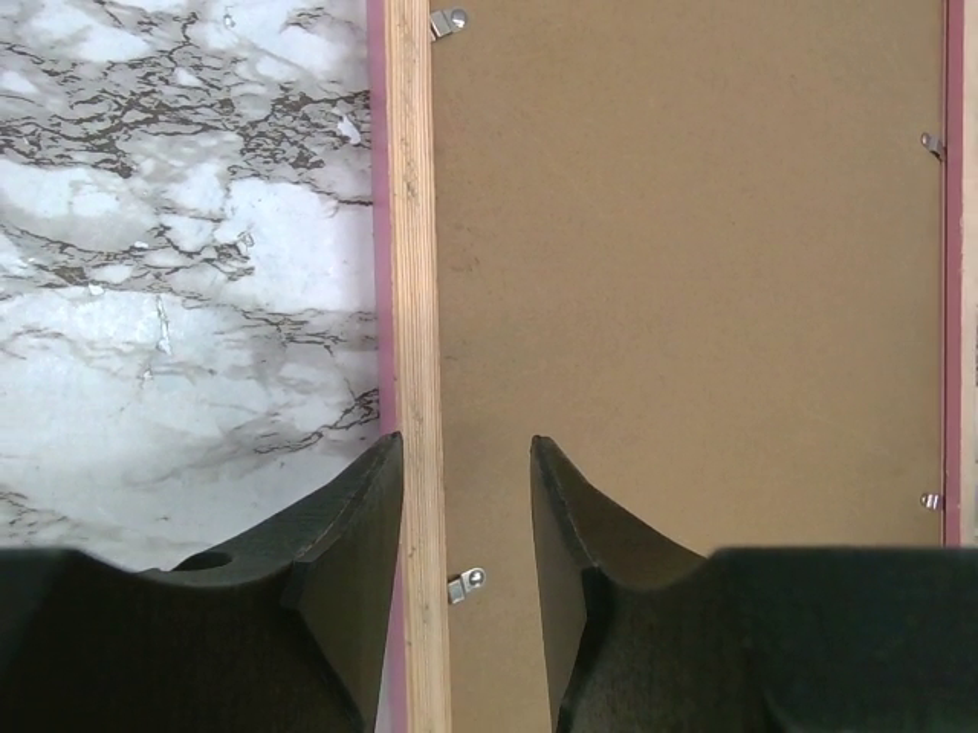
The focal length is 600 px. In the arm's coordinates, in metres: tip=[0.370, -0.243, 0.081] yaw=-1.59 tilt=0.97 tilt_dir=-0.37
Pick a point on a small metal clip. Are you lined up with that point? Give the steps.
Small metal clip: at (935, 145)
Spot straight below the gripper: (410, 435)
Offset right in the image ≈ 0.302 m
Offset up in the image ≈ 0.147 m
Image right, in the arm's axes = (cos(yaw), sin(yaw)) = (cos(-1.59), sin(-1.59)) = (-0.019, -1.000)
Image up, in the arm's axes = (-sin(yaw), cos(yaw)) = (1.000, -0.019)
Move = offset right × image right + offset up × image up = 0.302 × (-0.019, -1.000) + 0.147 × (1.000, -0.019) = (0.141, -0.305) m
Target = tip + move = (0.370, -0.243) + (0.141, -0.305) = (0.511, -0.548) m
Length of the move = √(0.141² + (-0.305)²) = 0.336 m
Lined up (within 0.02 m)? 0.336 ≥ 0.02, so no
